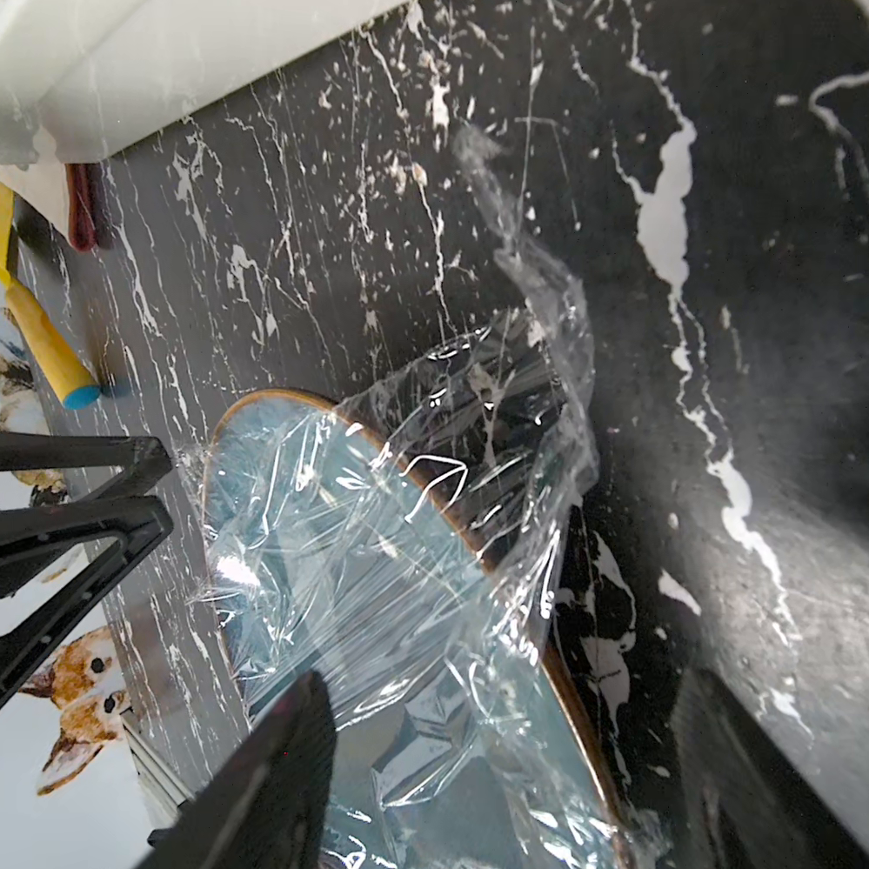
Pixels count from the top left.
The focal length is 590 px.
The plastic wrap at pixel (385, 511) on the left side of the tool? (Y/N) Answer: Y
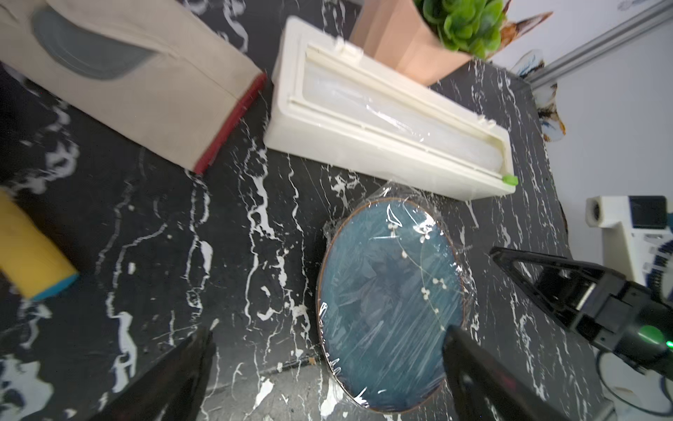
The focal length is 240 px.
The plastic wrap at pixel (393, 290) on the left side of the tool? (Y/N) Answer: N
